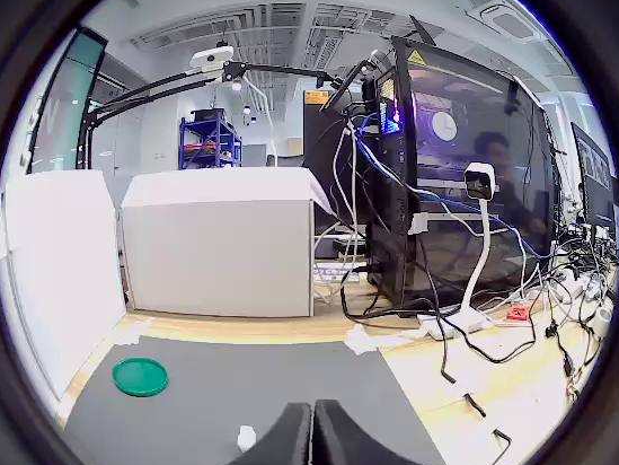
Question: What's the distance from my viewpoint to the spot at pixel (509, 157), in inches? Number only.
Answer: 18.7

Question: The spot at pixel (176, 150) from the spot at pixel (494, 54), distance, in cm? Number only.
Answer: 486.1

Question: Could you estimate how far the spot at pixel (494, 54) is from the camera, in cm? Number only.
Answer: 257.8

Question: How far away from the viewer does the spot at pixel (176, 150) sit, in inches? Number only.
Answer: 164.1

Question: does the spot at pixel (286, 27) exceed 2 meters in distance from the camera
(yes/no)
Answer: Yes

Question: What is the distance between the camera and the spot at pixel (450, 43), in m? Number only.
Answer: 2.811

